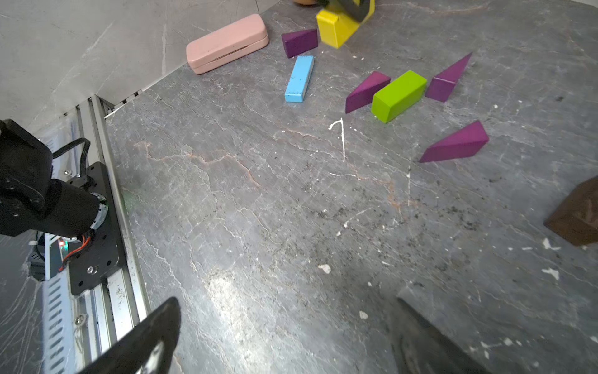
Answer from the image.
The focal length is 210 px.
- The pink case seen at [239, 38] — how much sideways and how much up or down to line up? Roughly is fine.
- Left by 10 cm, then up by 15 cm.
- Is the target, the light-blue bar seen at [304, 64], left or right of where the fingers are?
- Right.
- vertical gripper-frame offset to the green brick seen at [401, 94]? Roughly is fine.
- Up by 7 cm.
